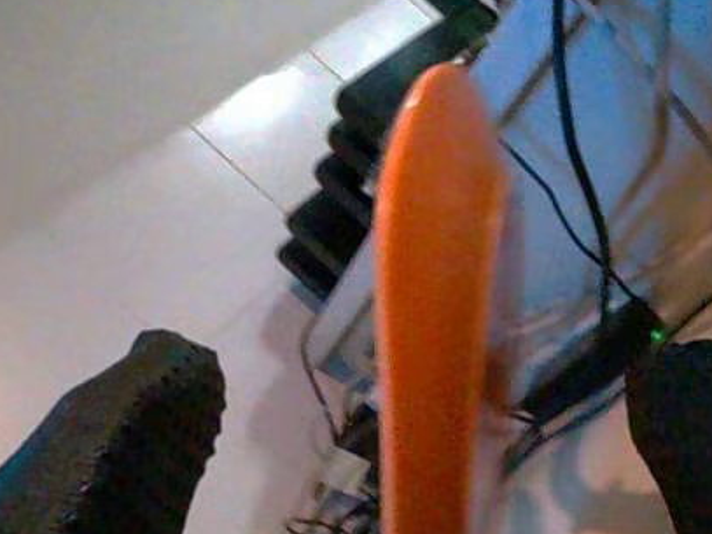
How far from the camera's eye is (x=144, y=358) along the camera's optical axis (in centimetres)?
9.0

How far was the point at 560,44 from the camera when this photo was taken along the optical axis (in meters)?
0.385

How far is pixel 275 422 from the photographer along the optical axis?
2.898 ft

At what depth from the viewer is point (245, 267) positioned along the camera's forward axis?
3.157 ft

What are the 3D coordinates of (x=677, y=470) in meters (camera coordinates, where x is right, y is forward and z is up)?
(0.041, 0.086, -0.026)

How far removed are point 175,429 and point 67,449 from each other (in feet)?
0.052

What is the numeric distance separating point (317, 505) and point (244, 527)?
0.091m

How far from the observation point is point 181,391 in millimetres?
88

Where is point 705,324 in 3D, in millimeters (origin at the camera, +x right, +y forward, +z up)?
(231, 448, -38)

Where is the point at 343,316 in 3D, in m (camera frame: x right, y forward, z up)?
(-0.014, 0.840, -0.059)

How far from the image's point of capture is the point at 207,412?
0.309 ft

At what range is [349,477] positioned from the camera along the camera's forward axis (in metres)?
0.756

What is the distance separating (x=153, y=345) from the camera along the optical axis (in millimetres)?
94

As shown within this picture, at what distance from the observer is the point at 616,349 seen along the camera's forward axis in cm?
50.9

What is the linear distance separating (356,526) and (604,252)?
0.367 metres

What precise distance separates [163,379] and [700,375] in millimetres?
68

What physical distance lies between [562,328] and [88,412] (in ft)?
1.836
